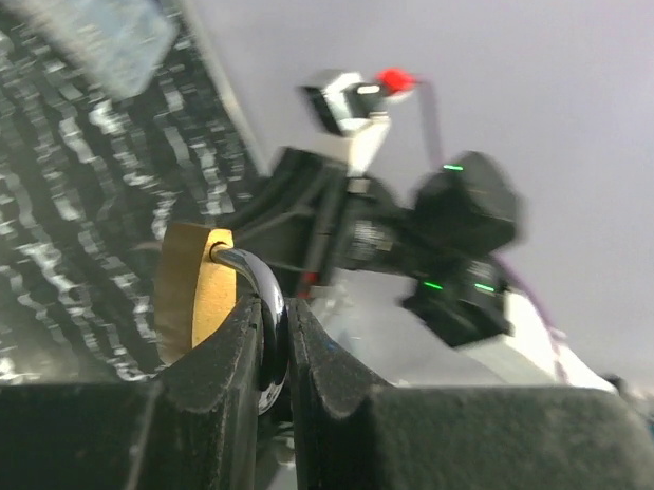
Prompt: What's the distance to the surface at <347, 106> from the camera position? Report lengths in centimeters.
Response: approximately 31 cm

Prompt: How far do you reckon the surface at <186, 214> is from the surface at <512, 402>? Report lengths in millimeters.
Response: approximately 619 mm

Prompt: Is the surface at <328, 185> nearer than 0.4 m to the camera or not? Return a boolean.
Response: true

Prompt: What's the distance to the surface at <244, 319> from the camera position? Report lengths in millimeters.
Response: approximately 114 mm

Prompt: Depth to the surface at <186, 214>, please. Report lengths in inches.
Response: approximately 24 in

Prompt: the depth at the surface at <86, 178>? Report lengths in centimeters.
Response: approximately 50 cm

